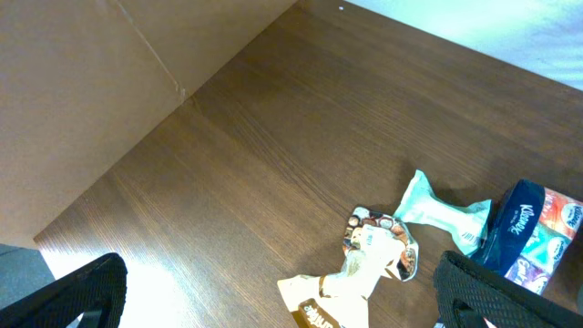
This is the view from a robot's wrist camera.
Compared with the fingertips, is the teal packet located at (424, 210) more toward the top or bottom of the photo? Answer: top
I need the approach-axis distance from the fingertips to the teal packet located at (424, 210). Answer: 26.6 cm
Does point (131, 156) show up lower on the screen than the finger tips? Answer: no
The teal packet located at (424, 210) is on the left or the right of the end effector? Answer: right
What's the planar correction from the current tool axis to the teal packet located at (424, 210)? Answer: right 18.1 cm; down 16.2 cm
